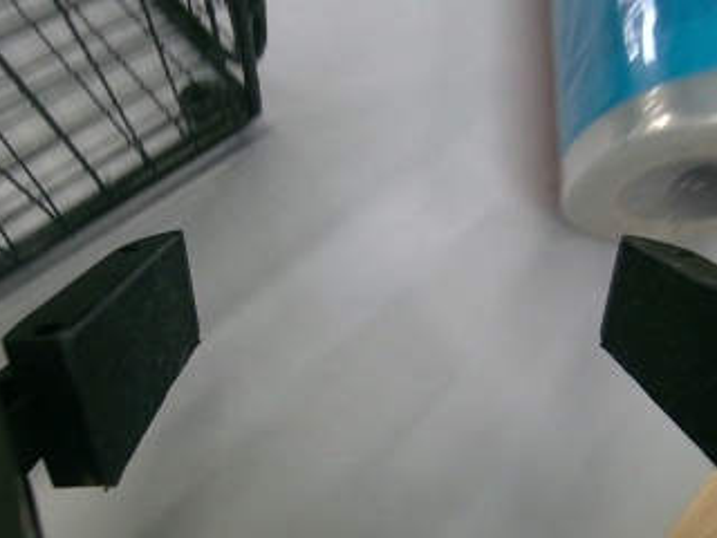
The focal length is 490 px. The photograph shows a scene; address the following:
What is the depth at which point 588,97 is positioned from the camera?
0.390 ft

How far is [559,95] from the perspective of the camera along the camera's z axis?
0.137 metres

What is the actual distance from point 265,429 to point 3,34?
0.458ft

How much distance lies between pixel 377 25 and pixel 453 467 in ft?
0.465

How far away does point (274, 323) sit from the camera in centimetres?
13.1

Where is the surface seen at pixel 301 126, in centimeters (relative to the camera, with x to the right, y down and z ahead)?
(-1.8, -4.4, 15.2)

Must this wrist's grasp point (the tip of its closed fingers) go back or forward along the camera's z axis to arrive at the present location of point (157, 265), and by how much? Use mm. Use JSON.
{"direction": "back", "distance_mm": 30}

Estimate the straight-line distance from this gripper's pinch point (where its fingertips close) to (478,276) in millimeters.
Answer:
36

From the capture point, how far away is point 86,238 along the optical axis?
13.6cm

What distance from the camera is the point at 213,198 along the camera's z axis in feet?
0.466

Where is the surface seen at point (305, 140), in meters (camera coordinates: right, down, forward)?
(-0.016, -0.040, 0.150)

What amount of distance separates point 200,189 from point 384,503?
99mm

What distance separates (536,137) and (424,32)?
0.053 meters

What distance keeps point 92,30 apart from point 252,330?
0.346 feet

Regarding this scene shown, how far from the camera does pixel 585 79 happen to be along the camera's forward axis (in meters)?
0.121

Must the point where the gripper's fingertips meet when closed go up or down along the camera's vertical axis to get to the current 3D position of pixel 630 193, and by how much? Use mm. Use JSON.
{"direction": "up", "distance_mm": 21}

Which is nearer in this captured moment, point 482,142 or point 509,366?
point 509,366

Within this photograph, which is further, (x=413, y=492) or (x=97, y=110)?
(x=97, y=110)

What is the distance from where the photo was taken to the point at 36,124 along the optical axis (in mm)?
141

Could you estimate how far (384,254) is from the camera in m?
0.139

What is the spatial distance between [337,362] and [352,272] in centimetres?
2.5

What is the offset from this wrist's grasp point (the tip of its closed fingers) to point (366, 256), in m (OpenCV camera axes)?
(-0.010, -0.006, 0.027)

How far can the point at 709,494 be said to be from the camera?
0.406ft

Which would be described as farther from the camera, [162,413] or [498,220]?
[498,220]

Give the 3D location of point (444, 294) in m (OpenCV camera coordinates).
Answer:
(0.024, 0.007, 0.137)
